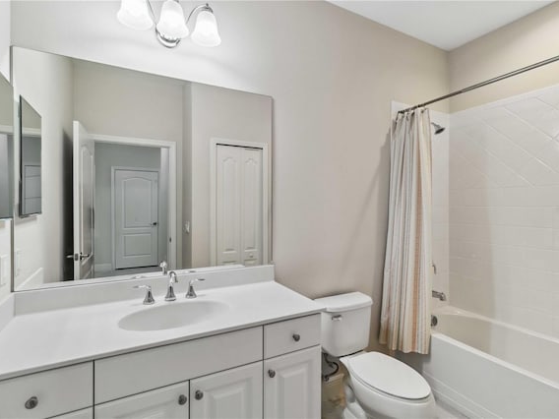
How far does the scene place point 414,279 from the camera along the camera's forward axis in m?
2.02

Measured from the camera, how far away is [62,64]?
1.30m

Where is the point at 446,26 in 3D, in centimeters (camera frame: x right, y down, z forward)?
(126, -139, 226)

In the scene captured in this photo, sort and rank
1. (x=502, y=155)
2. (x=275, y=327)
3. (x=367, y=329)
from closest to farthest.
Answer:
(x=275, y=327)
(x=367, y=329)
(x=502, y=155)

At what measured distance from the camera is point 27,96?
1221 millimetres

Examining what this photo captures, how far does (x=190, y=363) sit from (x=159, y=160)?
96 cm

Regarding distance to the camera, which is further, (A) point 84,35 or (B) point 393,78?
(B) point 393,78

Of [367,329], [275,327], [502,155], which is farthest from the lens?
[502,155]

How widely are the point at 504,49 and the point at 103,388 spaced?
10.4ft

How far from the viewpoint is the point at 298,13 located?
1.87m

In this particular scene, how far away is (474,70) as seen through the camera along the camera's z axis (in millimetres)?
2462

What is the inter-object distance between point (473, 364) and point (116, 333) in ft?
6.50

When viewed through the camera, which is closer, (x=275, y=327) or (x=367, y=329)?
(x=275, y=327)

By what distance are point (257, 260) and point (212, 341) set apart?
695 millimetres

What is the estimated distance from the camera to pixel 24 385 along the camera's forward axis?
0.82m

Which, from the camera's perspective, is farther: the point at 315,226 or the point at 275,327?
the point at 315,226

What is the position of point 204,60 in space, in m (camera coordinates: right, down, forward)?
(-0.40, -0.80, 1.58)

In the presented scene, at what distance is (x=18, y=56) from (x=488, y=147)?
2964 millimetres

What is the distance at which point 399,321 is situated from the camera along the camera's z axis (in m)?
2.08

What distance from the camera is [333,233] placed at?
2029mm

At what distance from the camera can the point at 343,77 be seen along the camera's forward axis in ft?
6.74

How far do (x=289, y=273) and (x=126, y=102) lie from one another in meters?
1.30

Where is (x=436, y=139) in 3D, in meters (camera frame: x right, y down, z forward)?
(1.37, -0.61, 2.60)
